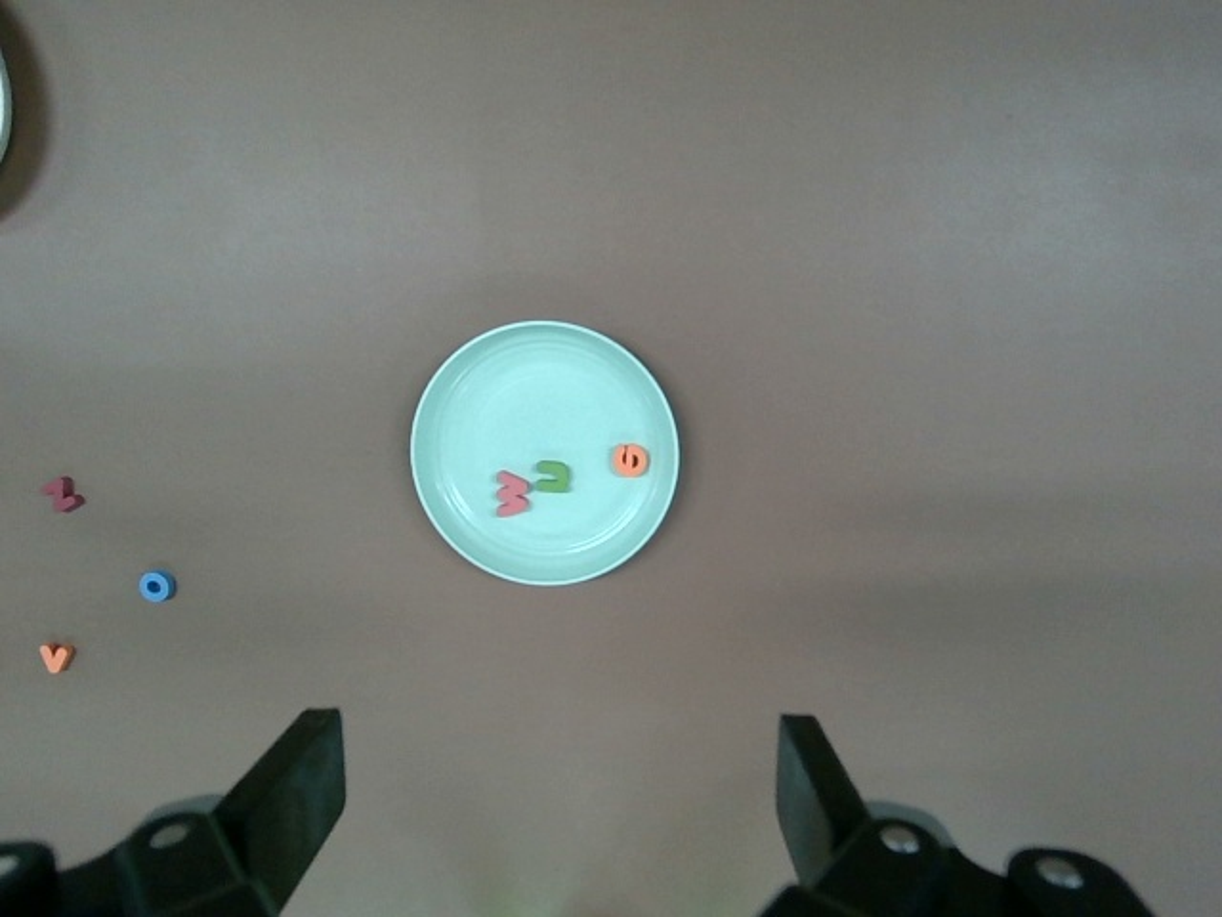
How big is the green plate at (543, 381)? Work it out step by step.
True size ≈ 19.9 cm
Edge pixels: (411, 453), (678, 453)
Size in the image = 678 - 411 = 267 px
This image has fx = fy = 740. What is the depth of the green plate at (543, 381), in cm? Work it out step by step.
Distance = focal length · true size / size in the image = 740 · 19.9 / 267 = 55.2 cm
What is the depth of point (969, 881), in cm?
10.2
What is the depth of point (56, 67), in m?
0.536
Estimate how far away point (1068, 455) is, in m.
0.556
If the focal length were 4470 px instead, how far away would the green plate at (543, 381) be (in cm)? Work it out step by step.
Distance = focal length · true size / size in the image = 4470 · 19.9 / 267 = 333.2 cm
